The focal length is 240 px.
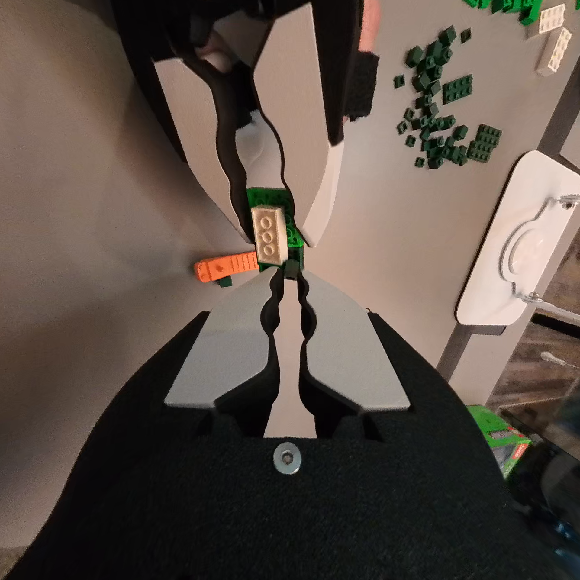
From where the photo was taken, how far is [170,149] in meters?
0.164

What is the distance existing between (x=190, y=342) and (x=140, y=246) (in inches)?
5.18

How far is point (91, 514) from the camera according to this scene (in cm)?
4.2

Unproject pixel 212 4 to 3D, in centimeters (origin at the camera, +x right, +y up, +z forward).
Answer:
(-2.7, 9.9, 8.5)

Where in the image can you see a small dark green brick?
[291,270]

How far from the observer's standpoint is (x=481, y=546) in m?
0.039

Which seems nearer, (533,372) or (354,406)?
(354,406)

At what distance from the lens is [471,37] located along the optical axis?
8.48 inches

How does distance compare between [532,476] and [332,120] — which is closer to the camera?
[332,120]

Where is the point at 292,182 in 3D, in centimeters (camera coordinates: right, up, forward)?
(0.1, 5.0, 11.3)

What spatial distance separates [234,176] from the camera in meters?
0.128

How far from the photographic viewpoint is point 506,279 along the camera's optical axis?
0.341 meters

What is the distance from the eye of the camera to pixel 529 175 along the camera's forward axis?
29.5 centimetres

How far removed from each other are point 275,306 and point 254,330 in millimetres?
18

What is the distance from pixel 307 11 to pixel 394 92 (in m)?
0.174

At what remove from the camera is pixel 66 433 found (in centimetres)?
20.0

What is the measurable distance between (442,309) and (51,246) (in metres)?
0.400

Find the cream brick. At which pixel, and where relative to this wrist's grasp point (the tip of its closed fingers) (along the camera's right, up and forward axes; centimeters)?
[269,233], offset (-1.1, 2.1, -0.8)

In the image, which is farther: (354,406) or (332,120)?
(332,120)
